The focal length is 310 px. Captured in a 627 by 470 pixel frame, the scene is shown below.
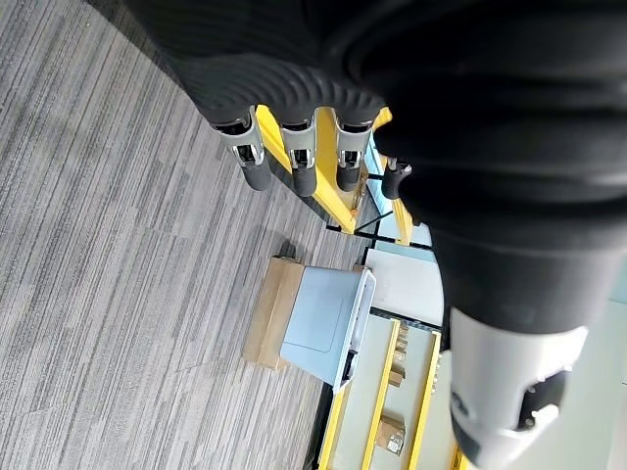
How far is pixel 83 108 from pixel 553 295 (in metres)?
0.674

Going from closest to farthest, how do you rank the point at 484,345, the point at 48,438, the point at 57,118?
the point at 484,345 < the point at 57,118 < the point at 48,438

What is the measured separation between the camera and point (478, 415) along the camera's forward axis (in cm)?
9.3

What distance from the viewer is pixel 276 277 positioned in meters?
1.158

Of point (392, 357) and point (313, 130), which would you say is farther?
point (392, 357)

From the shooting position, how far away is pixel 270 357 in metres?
1.107

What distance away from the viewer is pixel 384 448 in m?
2.230

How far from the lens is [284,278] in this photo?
115.1cm

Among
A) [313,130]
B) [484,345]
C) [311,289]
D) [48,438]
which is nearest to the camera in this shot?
[484,345]

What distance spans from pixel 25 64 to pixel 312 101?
57.1cm

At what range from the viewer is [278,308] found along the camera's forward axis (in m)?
1.134

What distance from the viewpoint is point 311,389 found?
6.270 feet

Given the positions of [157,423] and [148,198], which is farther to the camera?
[157,423]

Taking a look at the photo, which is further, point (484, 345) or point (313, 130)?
point (313, 130)

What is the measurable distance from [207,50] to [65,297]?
0.662m

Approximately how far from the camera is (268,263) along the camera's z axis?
1.169 m

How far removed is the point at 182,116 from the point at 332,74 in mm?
726

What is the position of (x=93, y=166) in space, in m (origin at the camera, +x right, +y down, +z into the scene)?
(-0.403, -0.152, 0.547)

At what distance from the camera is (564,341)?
71 mm

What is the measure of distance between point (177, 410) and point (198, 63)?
40.18 inches

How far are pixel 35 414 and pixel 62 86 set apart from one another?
56.8 cm

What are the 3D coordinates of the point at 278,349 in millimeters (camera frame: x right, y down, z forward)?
(-150, 349, 1106)

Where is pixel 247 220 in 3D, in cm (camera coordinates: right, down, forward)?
(-23.6, -10.3, 99.2)
